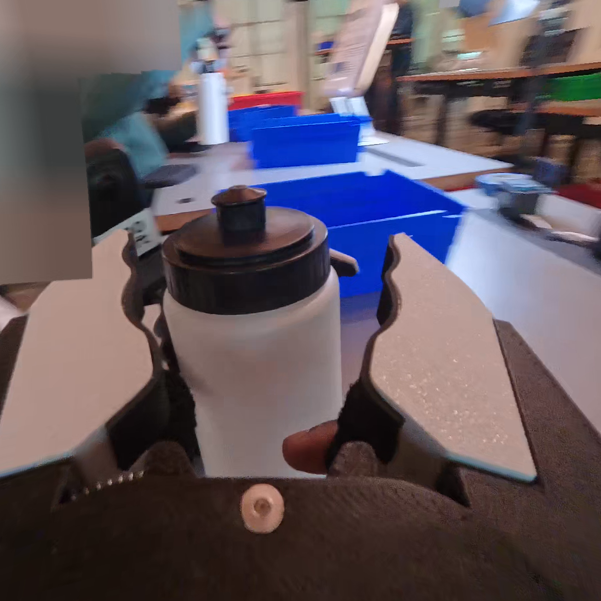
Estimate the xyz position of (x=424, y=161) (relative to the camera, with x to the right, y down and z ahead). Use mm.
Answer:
(292, -349, 896)

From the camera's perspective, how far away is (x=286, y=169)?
91.8cm

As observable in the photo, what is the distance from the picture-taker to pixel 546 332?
1.353 ft

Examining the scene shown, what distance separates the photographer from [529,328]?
419 mm

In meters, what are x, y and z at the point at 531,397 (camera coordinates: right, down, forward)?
(0.043, 0.017, 0.078)

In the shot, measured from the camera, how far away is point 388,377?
78 millimetres

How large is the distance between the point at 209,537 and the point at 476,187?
904 millimetres

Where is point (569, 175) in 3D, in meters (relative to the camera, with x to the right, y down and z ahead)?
(1.519, -0.754, 2.225)

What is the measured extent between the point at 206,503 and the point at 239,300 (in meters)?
0.075

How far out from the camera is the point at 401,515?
0.056 m

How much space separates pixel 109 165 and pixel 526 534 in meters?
0.226

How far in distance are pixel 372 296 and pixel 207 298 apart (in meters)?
0.368

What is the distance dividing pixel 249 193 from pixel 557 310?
0.431m

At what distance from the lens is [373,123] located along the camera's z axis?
4.241 m

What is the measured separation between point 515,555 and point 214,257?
97 millimetres

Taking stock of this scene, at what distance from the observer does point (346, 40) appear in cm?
108.5

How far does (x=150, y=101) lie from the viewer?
1.186 meters

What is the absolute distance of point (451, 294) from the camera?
0.101m
